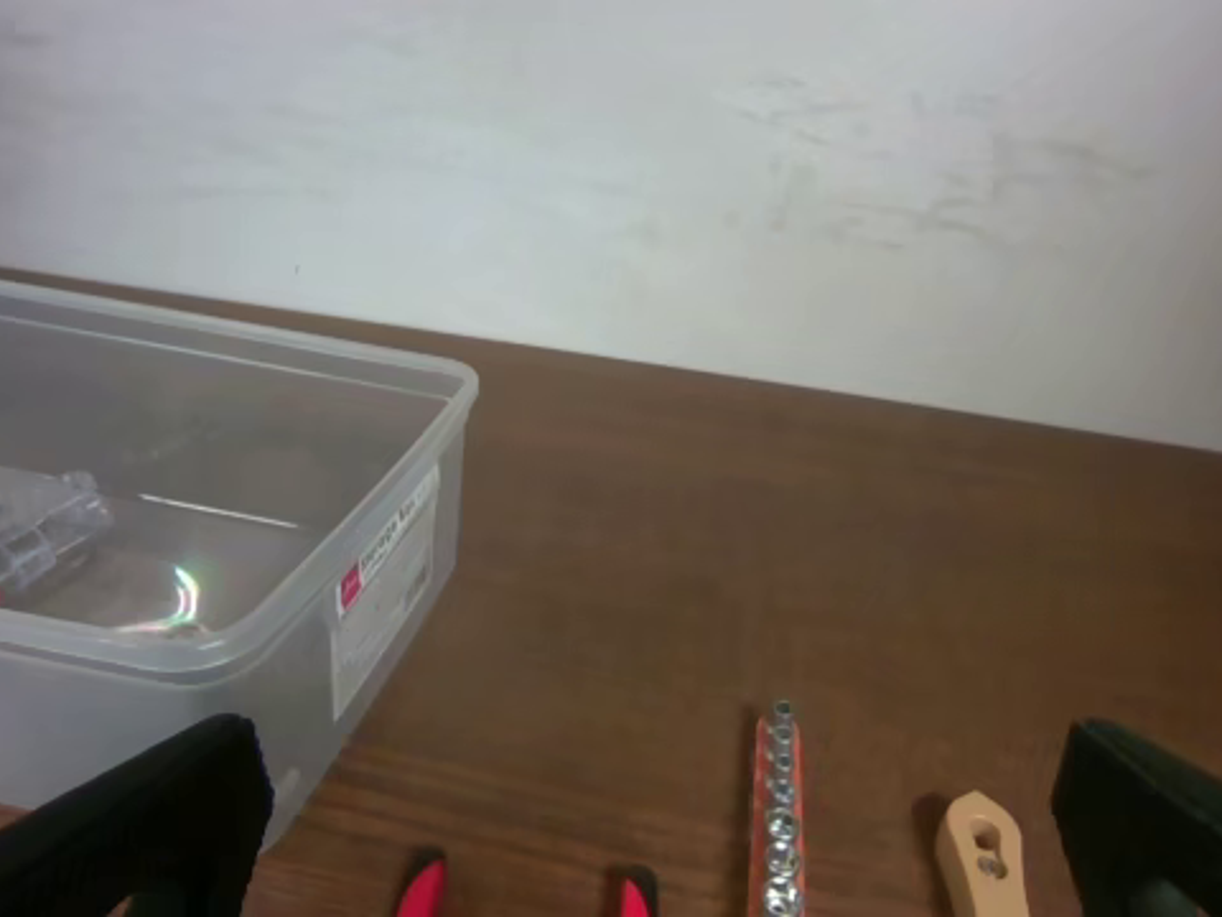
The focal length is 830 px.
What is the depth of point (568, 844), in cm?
27.4
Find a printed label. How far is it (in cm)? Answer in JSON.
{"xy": [380, 584], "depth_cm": 27.8}
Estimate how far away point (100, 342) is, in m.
0.363
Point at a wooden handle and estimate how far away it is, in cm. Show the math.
Location: (981, 841)
Opposite edges: (937, 859), (1021, 852)
Apparent span = √((1021 - 937)² + (859 - 852)²) = 84 px
Physical span ≈ 2.7 cm
Distance = focal length · physical span / apparent span = 830 · 2.7 / 84 = 26.7 cm
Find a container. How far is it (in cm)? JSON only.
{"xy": [161, 482], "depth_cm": 40.4}
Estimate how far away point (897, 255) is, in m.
0.573
